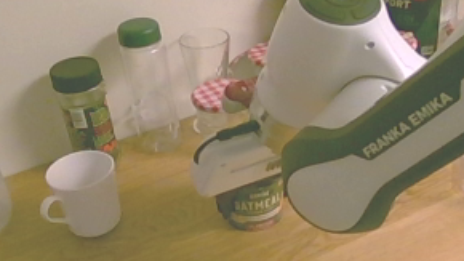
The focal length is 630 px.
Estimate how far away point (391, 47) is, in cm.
51.1
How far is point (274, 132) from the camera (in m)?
0.61
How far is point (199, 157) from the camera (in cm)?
62.6
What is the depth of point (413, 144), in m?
0.42
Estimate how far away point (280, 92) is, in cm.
56.8
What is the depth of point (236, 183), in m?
0.68
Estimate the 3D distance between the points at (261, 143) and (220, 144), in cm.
4.4
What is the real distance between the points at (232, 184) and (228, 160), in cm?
5.7
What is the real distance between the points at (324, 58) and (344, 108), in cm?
4.6
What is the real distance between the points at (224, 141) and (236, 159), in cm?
2.2
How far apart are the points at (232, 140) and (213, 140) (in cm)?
2.3
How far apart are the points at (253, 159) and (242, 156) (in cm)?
2.6
